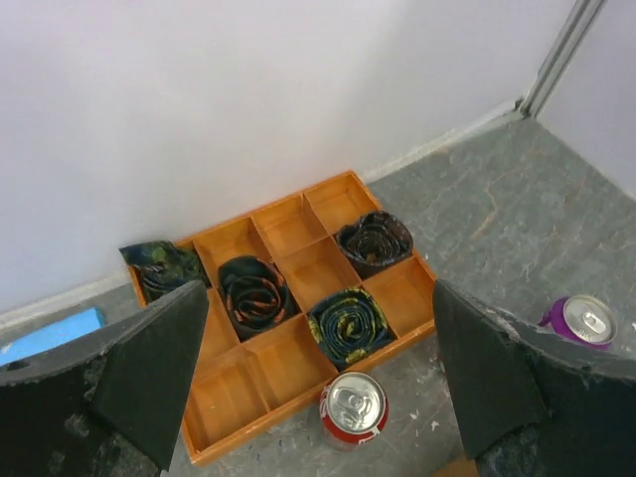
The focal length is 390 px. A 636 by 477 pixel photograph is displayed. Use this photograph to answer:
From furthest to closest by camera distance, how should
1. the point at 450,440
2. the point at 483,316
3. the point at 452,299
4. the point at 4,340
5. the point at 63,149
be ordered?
1. the point at 4,340
2. the point at 450,440
3. the point at 63,149
4. the point at 452,299
5. the point at 483,316

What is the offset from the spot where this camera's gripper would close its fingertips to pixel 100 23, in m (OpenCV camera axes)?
(-0.178, -0.192, 0.160)

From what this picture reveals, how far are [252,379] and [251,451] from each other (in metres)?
0.078

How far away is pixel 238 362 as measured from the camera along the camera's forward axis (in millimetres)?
474

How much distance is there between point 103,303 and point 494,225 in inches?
22.86

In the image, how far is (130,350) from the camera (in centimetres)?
9.0

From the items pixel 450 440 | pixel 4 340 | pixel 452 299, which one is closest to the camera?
pixel 452 299

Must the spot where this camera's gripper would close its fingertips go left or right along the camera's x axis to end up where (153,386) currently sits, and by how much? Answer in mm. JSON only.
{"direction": "left", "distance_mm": 43}

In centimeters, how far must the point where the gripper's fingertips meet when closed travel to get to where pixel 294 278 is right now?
39.7

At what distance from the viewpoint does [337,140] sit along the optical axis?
1.818 feet

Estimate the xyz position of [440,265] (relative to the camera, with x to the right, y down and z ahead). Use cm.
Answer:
(16.9, 4.1, 56.4)

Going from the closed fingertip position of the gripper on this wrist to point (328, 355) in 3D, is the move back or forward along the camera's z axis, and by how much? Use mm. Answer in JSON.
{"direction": "forward", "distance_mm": 276}

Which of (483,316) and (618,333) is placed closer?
(483,316)

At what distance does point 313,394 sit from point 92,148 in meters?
0.342

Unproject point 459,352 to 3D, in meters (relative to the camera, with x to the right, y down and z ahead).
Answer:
(0.042, 0.035, 0.119)

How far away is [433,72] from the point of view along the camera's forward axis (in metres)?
0.555

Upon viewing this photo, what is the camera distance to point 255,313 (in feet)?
1.568

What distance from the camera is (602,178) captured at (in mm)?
661

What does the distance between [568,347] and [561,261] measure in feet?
1.870

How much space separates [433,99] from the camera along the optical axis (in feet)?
1.980

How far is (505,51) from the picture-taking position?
2.005 ft

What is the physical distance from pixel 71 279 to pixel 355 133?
0.434m

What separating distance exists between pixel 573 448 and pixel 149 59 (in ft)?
1.309

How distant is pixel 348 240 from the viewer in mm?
511

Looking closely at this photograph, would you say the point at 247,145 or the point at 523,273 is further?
the point at 523,273

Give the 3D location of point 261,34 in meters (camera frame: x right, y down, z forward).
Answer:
(-0.062, -0.202, 0.383)

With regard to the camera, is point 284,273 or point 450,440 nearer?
point 450,440
